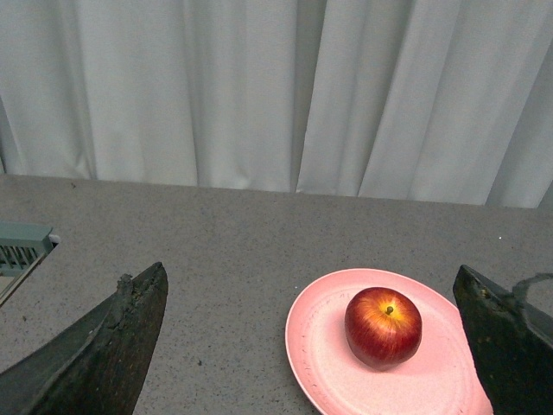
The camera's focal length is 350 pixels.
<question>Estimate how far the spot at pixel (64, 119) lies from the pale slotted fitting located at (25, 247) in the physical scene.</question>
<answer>about 24.8 cm</answer>
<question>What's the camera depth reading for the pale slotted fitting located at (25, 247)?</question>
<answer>about 54.8 cm</answer>
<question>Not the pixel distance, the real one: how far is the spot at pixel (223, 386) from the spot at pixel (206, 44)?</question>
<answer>about 50.4 cm</answer>
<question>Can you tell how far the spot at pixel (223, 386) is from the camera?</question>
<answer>about 35.5 cm</answer>
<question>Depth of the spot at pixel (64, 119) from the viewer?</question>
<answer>about 64.0 cm</answer>
